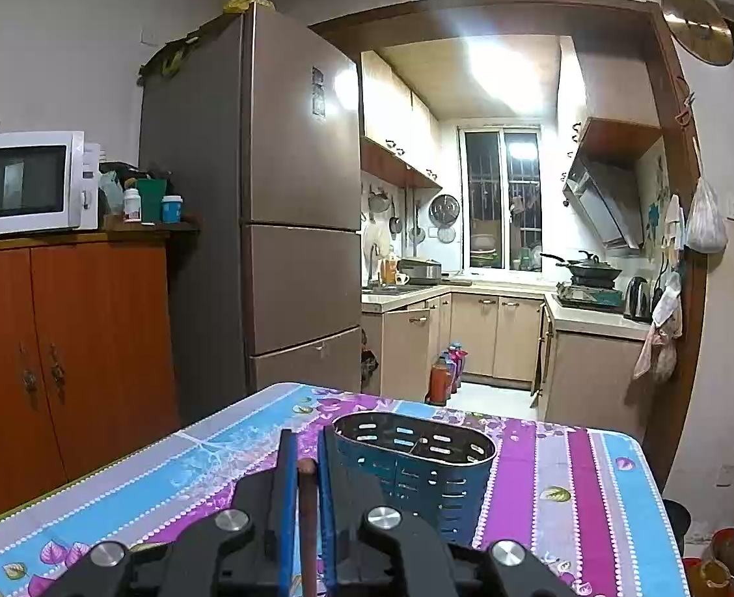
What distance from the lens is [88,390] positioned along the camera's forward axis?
2.583 feet

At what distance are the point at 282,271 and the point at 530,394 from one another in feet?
8.281

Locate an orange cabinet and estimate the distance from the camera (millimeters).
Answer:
[20,372], 619 millimeters

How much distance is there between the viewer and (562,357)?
60.04 inches

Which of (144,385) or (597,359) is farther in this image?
(597,359)

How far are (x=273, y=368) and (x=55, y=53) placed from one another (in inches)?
51.58

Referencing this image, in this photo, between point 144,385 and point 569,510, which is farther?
point 144,385

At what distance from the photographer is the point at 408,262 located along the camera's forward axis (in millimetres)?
3162

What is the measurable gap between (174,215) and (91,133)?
54.3 cm

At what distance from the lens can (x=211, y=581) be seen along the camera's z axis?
0.171 ft

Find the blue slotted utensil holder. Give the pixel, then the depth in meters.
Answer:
(414, 476), 0.300 meters

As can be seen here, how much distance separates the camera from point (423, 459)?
0.295 m

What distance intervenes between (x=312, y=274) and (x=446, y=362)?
1844mm

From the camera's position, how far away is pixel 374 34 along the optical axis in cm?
157.3

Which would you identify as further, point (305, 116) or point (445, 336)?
point (445, 336)

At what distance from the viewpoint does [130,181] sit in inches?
37.10

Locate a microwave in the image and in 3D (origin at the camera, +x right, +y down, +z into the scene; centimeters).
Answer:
(13, 186), at (-74.3, -28.0, 59.0)

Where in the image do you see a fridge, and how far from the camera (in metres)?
[280, 209], 1.060 metres

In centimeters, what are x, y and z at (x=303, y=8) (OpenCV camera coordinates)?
(-24.0, -143.9, 156.5)

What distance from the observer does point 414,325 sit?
2.090 meters

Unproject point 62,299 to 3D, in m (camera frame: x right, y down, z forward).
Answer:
(-0.693, -0.019, 0.727)
